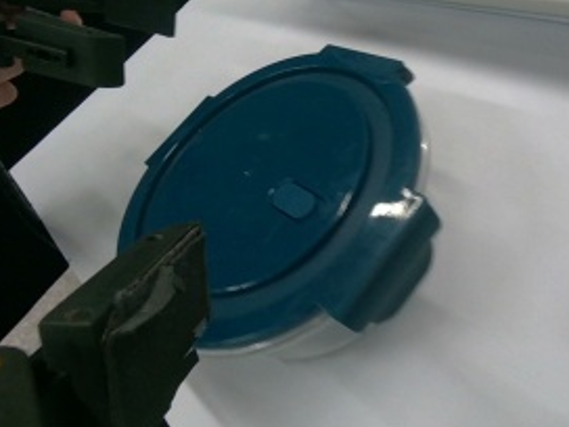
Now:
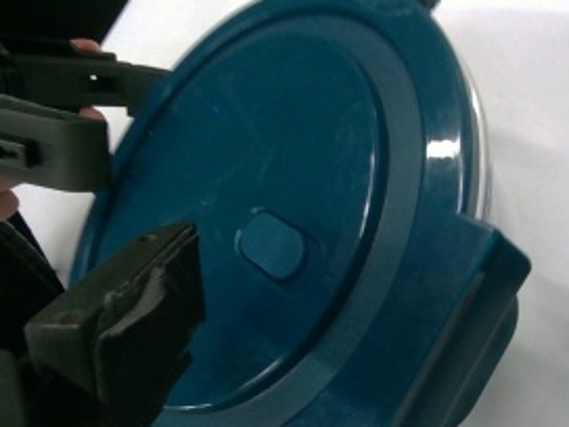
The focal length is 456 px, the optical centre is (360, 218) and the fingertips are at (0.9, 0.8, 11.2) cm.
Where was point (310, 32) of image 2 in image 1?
[329, 83]
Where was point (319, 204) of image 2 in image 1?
[326, 179]
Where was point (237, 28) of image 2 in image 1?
[278, 72]
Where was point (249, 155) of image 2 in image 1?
[283, 152]
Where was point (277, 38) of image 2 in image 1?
[305, 83]
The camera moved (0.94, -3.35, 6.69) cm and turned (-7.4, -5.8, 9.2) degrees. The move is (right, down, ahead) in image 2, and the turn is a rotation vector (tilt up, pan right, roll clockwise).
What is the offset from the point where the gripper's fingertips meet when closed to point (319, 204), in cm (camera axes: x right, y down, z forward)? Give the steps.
Match in image 1: (326, 179)
Lens distortion: small
Corrected for the turn = (326, 179) rotated by (7.4, 5.8, -9.2) degrees = (361, 121)
Shift in y = 121 − 204 = -83 px
Pixels from centre = 121 − 218 = -97 px
Depth = (focal length × move down − pixels from centre × move ahead) ÷ shift = (456 × (-3.35) − (-97) × 6.69) ÷ (-83) = (-1527.6 − (-648.93)) ÷ (-83) = -878.67 ÷ (-83) = 10.6 cm
Right of the camera = (x − centre x) × depth ÷ focal length = (319 − 360) × 10.6 ÷ 456 = -1.0 cm
Down from the camera = (y − centre y) × depth ÷ focal length = (204 − 218) × 10.6 ÷ 456 = -0.3 cm
Offset = (right, down, depth) − fingertips = (-1.0, -0.3, 10.6) − (0.9, 0.8, 11.2) = (-1.9, -1.1, -0.6) cm
Between the fingers? maybe
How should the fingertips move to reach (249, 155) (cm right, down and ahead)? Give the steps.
Match in image 1: (283, 152)
Lens distortion: small
Corrected for the turn = (283, 152) rotated by (7.4, 5.8, -9.2) degrees = (314, 102)
Shift in x = 314 − 249 = 65 px
Pixels from centre = 314 − 360 = -46 px
Depth = (focal length × move right − pixels from centre × move ahead) ÷ shift = (456 × 0.94 − (-46) × 6.69) ÷ 65 = (428.64 − (-307.74)) ÷ 65 = 736.38 ÷ 65 = 11.3 cm
Right of the camera = (x − centre x) × depth ÷ focal length = (249 − 360) × 11.3 ÷ 456 = -2.8 cm
Down from the camera = (y − centre y) × depth ÷ focal length = (155 − 218) × 11.3 ÷ 456 = -1.6 cm
Offset = (right, down, depth) − fingertips = (-2.8, -1.6, 11.3) − (0.9, 0.8, 11.2) = (-3.7, -2.4, 0.1) cm
Between the fingers? no
